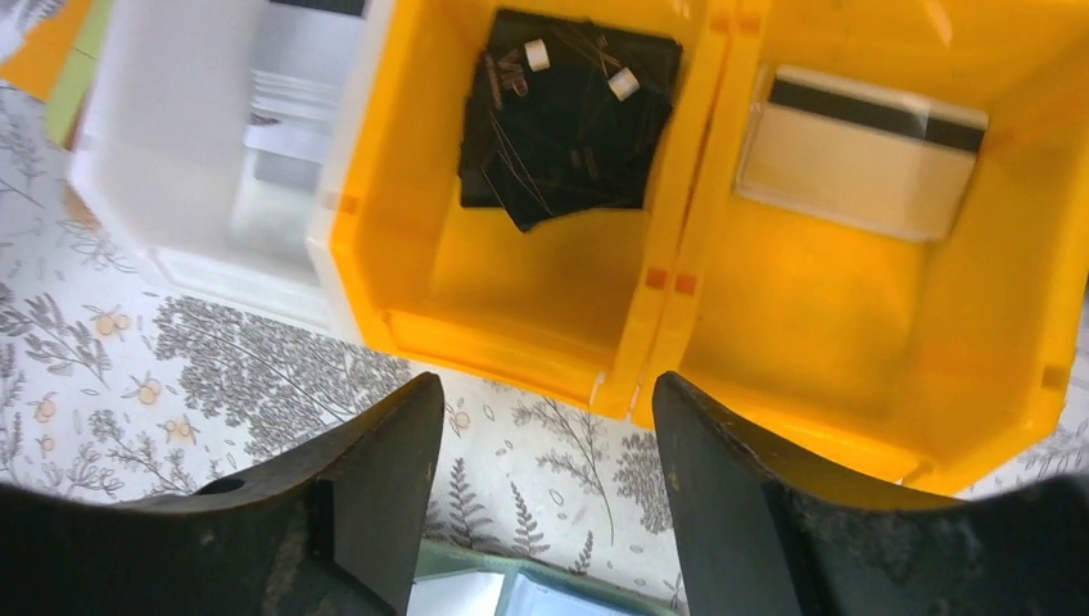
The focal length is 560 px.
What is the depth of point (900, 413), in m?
0.233
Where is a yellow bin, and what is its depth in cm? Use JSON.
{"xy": [527, 308], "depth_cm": 26.6}
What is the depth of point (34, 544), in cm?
3.7
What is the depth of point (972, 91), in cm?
21.6
